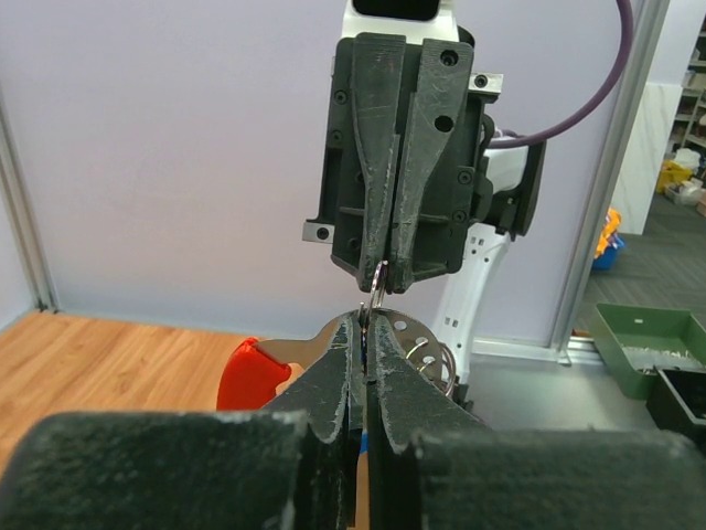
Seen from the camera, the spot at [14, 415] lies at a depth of 27.1 inches.
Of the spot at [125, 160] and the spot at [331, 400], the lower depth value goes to the spot at [331, 400].
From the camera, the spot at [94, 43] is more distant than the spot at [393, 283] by 24.0 inches.
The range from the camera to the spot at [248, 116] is 30.8 inches.
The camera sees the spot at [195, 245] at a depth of 35.4 inches.
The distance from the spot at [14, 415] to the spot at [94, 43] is 22.6 inches.
